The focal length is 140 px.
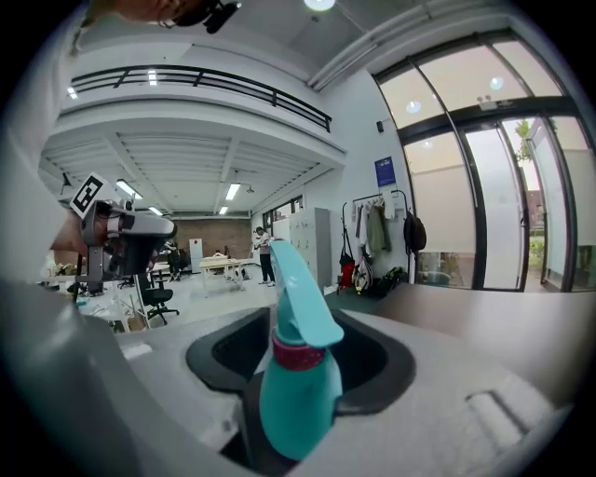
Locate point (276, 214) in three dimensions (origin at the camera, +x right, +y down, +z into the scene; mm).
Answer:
(-884, -958, 5239)

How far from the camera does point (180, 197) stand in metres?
3.586

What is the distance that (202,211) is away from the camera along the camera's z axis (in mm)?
5044

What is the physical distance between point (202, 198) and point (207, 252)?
89.59 inches

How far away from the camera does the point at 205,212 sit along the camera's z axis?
5106 mm

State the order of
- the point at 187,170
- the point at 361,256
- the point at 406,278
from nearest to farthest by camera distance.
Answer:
1. the point at 406,278
2. the point at 361,256
3. the point at 187,170

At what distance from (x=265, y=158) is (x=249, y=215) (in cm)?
385.3

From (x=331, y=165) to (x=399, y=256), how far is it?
1948 mm

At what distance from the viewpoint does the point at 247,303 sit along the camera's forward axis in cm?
263.2

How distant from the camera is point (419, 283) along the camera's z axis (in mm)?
1787

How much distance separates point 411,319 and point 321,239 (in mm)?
2449

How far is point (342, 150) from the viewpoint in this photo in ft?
7.619

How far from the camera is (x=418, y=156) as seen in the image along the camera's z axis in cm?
160.8

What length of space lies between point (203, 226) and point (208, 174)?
10.339 feet

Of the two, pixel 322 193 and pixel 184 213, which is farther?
pixel 184 213

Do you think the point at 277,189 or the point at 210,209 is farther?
the point at 210,209

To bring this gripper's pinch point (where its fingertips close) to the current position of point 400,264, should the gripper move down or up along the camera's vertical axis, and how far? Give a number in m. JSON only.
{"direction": "down", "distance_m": 0.290}

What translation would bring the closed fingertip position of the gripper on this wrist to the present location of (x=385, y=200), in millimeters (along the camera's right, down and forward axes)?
(1139, -574, 1561)

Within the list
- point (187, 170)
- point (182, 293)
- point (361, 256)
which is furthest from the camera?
point (182, 293)

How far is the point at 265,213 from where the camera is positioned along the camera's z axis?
551.6 cm

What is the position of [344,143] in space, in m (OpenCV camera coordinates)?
(0.848, -1.832, 2.319)

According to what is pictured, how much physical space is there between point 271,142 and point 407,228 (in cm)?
207.0

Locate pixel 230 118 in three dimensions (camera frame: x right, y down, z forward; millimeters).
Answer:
(-801, -1410, 1241)

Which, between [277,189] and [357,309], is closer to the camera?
[357,309]

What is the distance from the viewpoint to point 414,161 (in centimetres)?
166.9

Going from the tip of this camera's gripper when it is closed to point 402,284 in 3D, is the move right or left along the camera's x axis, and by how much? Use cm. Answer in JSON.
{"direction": "right", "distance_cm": 41.5}

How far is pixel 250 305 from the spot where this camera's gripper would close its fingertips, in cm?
289.8
